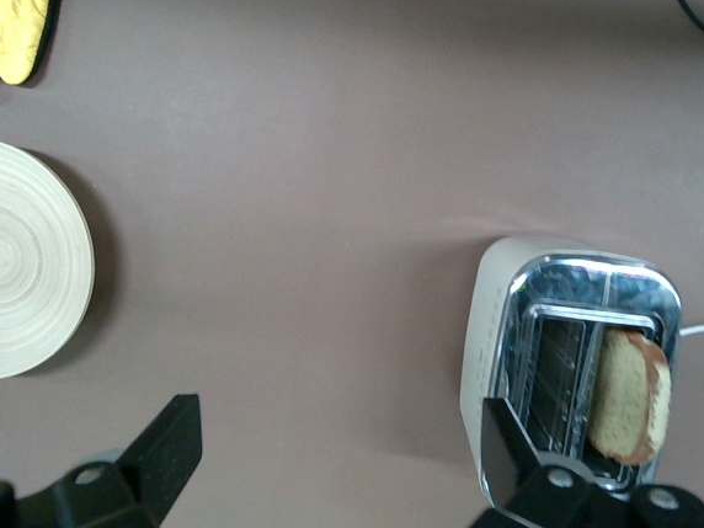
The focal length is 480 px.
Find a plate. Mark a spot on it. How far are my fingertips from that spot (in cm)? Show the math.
Where the fingertips would meet: at (346, 408), depth ≈ 16.4 cm
Plate: at (36, 244), depth ≈ 57.6 cm
Ahead = object depth - fingertip depth = 57.6 - 16.4 = 41.2 cm
Right of the fingertips ≈ -40.6 cm
Down from the fingertips ≈ -4.8 cm
Total distance = √(ahead² + right² + down²) = √(41.2² + (-40.6)² + (-4.8)²) = 58.0 cm
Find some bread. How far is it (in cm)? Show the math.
Pixel: (629, 404)
Edge pixels: (620, 462), (642, 333)
Size in pixels = √((642 - 620)² + (462 - 333)²) = 131 px
Physical size ≈ 10.7 cm
Depth = focal length × physical size / size in pixels = 480 × 10.7 / 131 = 39.2 cm
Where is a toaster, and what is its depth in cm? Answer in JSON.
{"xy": [548, 293], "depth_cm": 40.3}
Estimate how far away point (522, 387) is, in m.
0.41
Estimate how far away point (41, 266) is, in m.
0.58
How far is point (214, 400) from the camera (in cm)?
61.6
